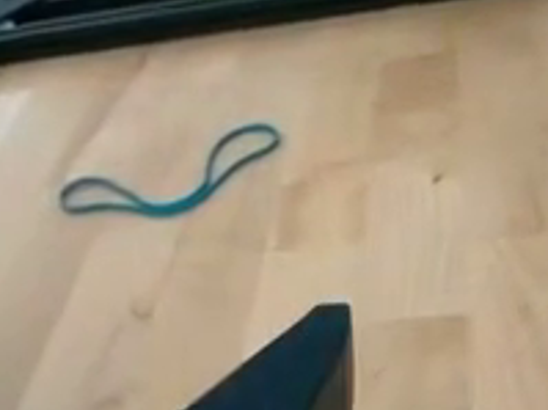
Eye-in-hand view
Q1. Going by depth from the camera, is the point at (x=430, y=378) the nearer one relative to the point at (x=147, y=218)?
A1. Yep.

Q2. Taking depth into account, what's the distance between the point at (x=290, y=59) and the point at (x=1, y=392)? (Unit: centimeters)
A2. 27cm.

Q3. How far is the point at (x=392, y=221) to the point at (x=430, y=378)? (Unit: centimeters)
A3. 10cm.

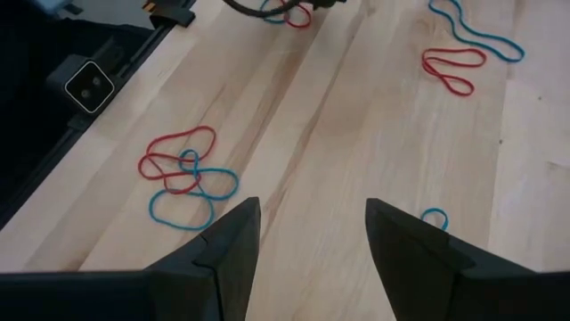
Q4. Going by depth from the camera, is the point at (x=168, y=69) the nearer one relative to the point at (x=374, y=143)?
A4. Nope.

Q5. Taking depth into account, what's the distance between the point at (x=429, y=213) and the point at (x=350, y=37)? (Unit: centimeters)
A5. 24cm.

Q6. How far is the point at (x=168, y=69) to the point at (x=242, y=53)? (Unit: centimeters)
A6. 9cm.

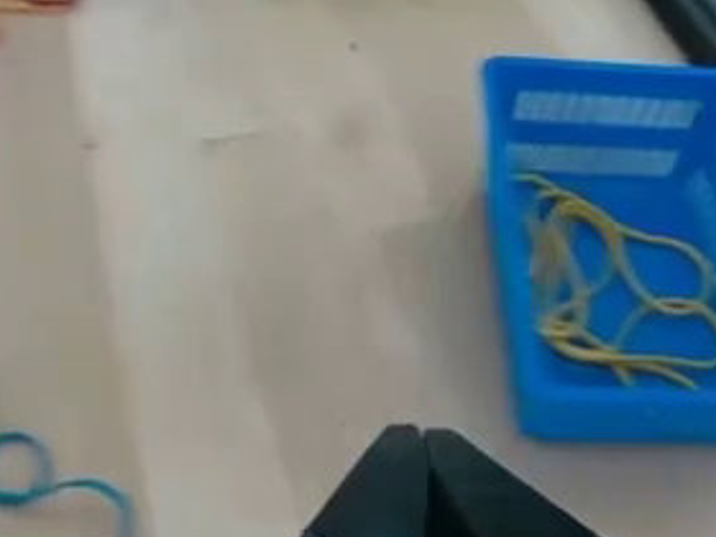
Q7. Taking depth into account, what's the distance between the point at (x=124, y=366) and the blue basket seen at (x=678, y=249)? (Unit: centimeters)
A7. 23cm.

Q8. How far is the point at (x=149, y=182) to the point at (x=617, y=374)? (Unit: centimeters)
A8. 20cm.

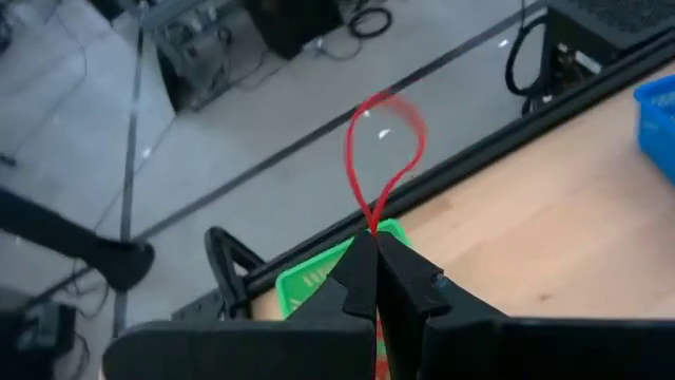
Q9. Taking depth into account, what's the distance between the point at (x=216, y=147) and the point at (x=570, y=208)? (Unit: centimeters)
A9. 192cm.

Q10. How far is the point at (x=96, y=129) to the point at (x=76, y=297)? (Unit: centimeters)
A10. 155cm.

